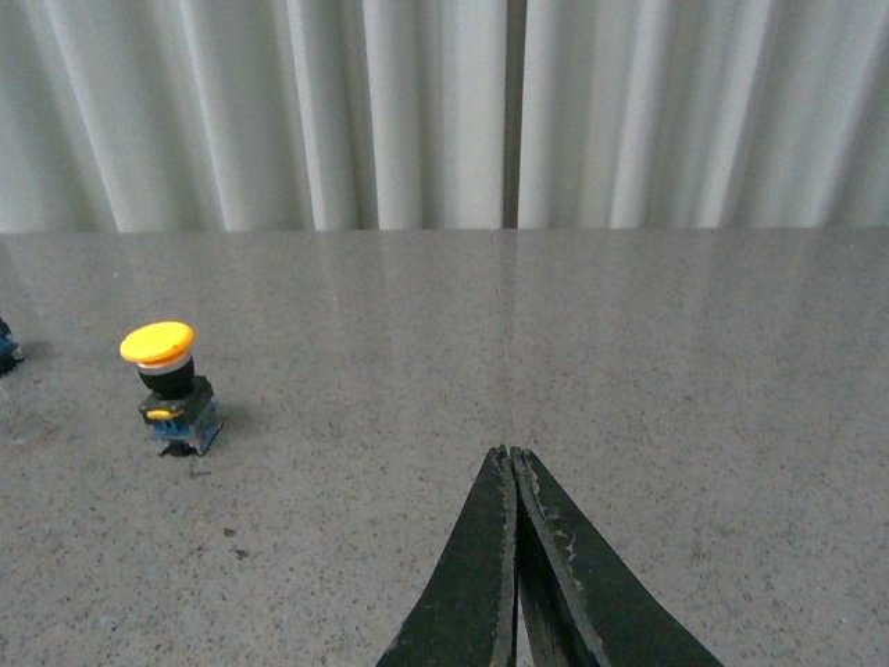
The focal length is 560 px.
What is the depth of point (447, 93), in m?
0.641
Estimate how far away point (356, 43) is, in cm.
62.6
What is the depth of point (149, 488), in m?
0.315
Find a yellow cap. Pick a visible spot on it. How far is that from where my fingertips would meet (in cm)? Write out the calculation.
Where the fingertips would meet: at (488, 464), depth ≈ 10.0 cm
Yellow cap: at (159, 343), depth ≈ 30.6 cm
Forward = object depth − fingertip depth = 30.6 − 10.0 = 20.6 cm
Right of the fingertips ≈ -16.7 cm
Down from the fingertips ≈ -2.0 cm
Distance = √(forward² + right² + down²) = √(20.6² + (-16.7)² + (-2.0)²) = 26.6 cm
